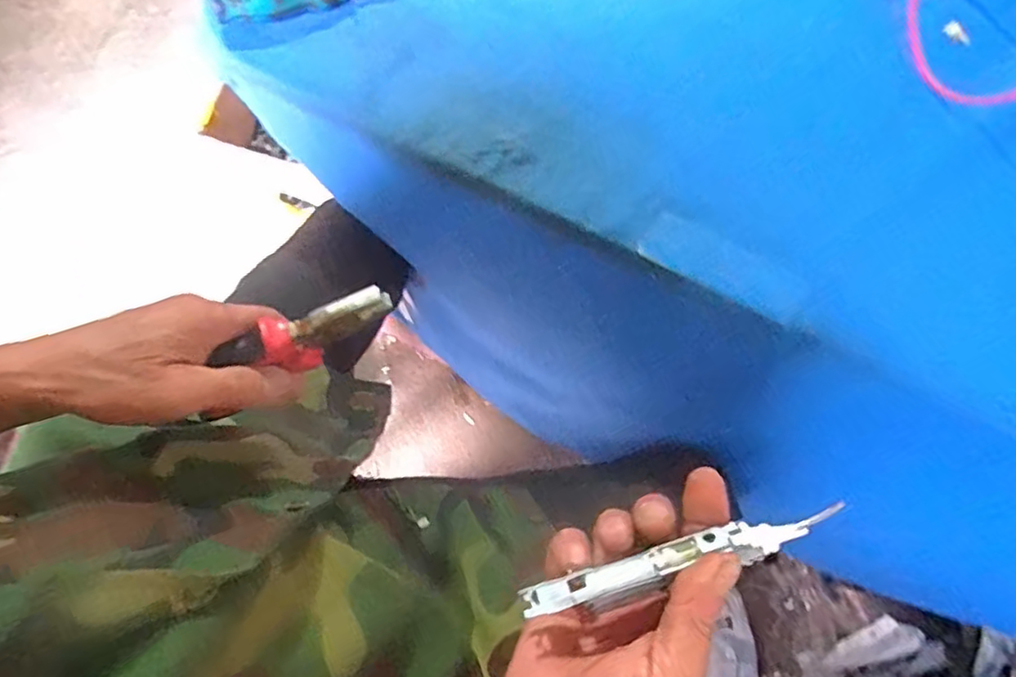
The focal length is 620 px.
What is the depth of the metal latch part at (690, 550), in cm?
28.9
